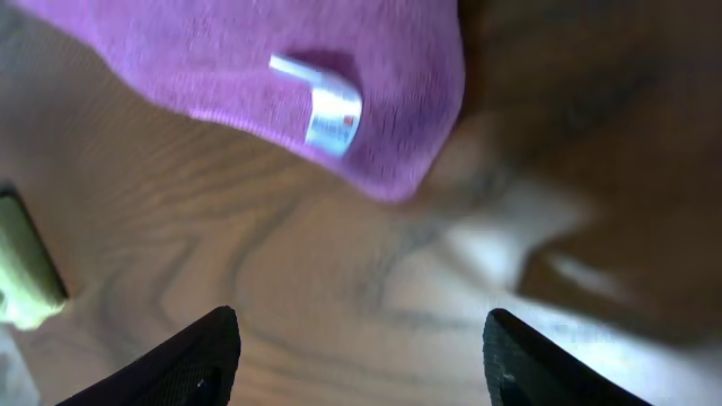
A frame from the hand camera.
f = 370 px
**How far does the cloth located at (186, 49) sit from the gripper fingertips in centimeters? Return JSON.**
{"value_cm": 12}

